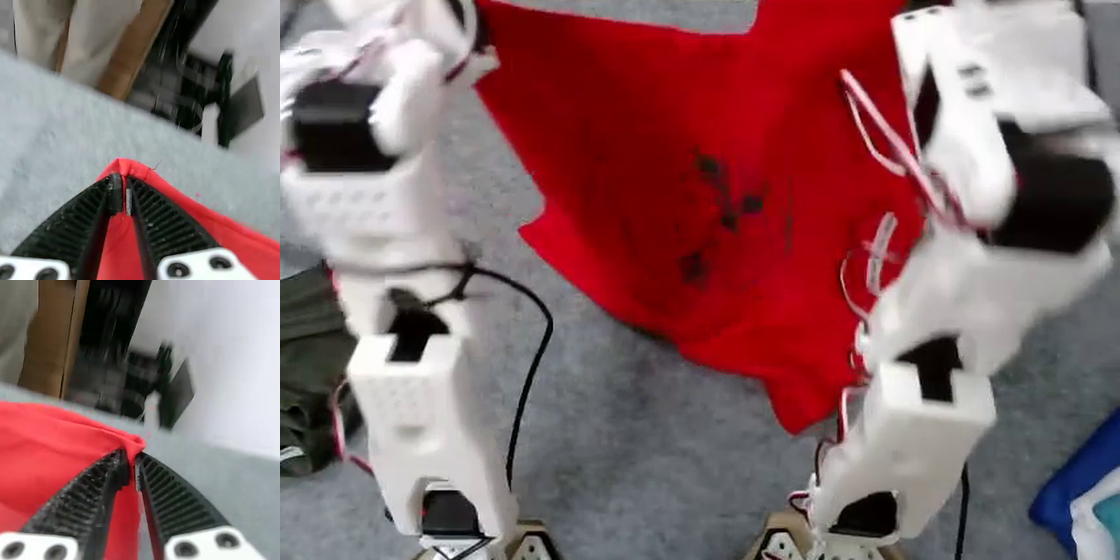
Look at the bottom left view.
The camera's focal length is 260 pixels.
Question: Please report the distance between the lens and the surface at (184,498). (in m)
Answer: The depth is 0.097m.

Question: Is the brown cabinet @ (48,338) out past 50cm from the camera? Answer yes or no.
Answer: yes

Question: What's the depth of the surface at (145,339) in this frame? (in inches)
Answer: The surface at (145,339) sits about 59.3in away.

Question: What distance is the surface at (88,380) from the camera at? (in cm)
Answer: Somewhere near 139.5cm.

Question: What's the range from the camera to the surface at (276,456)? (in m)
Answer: 0.619m or so.

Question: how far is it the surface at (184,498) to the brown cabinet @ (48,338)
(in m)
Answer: About 1.045m.

